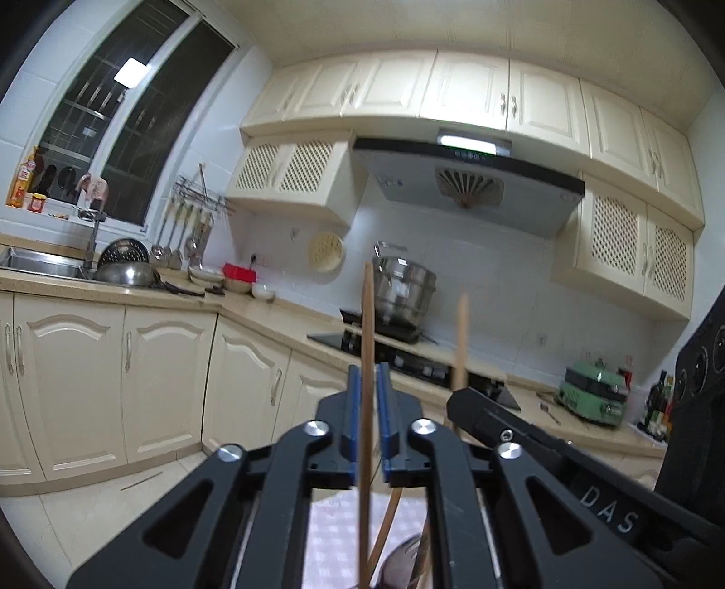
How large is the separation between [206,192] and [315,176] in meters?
0.692

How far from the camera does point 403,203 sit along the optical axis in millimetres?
1415

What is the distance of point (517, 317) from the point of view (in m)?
1.179

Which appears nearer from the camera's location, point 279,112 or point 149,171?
point 149,171

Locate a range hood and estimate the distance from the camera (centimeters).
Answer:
[466,181], 100.5 centimeters

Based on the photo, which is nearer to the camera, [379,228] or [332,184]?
[332,184]

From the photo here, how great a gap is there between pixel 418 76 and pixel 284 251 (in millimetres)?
1256

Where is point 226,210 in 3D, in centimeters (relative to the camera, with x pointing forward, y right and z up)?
(152.8, -87.1, 58.5)

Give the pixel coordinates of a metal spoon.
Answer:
(403, 552)

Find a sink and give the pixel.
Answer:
(41, 267)

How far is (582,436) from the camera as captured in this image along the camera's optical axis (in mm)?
567

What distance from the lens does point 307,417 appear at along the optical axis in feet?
2.862

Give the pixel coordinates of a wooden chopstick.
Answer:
(368,317)

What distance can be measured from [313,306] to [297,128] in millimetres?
1017

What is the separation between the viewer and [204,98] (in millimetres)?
1085

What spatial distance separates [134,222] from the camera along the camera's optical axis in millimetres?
1052

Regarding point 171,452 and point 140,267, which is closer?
point 140,267

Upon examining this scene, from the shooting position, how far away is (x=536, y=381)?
1117mm

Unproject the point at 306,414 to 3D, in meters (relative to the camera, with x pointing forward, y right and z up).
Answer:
(0.875, -0.198, -0.374)

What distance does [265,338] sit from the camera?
95.2 centimetres

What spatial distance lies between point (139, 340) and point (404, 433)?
100.7 centimetres
